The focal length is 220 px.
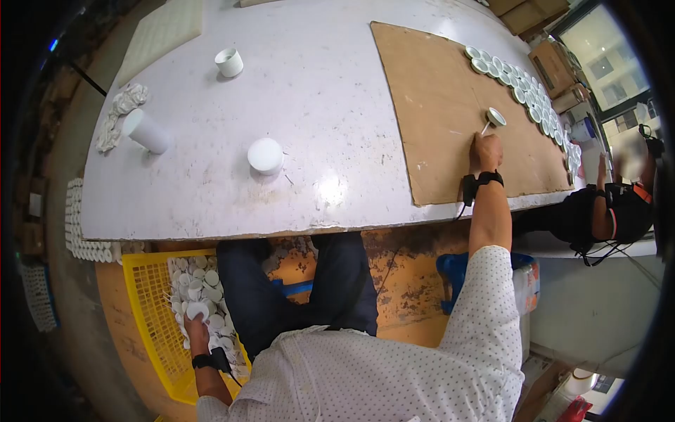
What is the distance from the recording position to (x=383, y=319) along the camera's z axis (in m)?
1.138

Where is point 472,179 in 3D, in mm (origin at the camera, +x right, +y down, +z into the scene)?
(296, -64, 426)

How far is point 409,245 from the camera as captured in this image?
120.0cm

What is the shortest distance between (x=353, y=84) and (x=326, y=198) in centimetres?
29.0

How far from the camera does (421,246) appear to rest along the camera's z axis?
4.024ft

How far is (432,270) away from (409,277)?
0.170 m

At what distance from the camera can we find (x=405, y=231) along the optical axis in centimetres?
119.4

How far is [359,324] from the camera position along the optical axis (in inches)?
17.67

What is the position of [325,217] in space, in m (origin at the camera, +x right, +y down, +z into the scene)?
(-0.031, 0.019, 0.409)

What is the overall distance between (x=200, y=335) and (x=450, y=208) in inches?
26.95

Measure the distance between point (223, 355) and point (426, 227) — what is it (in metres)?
1.197

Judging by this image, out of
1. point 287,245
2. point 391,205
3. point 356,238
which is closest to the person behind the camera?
point 391,205

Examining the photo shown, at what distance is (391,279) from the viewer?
1.172 m

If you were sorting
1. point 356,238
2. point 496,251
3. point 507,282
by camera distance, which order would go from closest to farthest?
1. point 507,282
2. point 496,251
3. point 356,238

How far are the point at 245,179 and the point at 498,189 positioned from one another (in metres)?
0.499

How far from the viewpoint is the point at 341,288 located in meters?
0.491

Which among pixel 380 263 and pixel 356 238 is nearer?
pixel 356 238

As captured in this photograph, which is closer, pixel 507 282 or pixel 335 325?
pixel 507 282

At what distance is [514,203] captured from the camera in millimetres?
496

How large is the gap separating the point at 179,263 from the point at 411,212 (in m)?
1.129

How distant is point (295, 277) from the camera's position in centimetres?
108.9

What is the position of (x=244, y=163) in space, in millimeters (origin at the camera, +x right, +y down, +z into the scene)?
(-199, -90, 400)

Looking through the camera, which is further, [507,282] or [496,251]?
[496,251]
